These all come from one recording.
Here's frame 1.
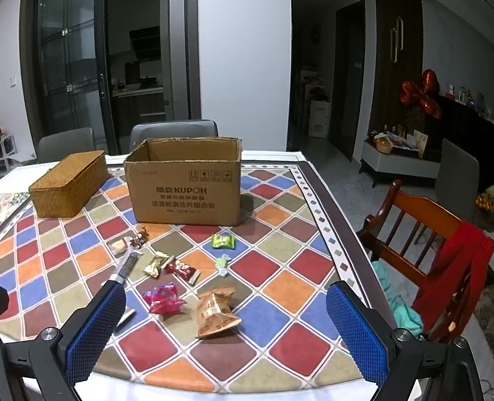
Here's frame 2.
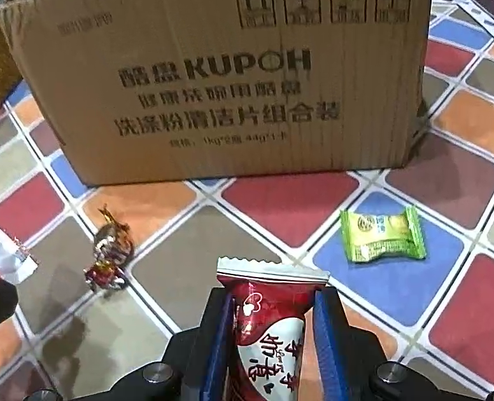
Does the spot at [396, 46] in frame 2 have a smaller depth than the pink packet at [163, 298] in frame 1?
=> Yes
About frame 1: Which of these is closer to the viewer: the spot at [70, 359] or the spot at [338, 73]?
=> spot at [70, 359]
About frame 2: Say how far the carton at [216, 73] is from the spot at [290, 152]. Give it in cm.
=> 7.0
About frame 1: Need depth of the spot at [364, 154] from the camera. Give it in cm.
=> 245.7
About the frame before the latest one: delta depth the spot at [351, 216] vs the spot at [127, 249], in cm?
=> 142.8
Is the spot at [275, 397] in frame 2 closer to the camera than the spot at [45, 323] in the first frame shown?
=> Yes
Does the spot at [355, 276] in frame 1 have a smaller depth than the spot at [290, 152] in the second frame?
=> No
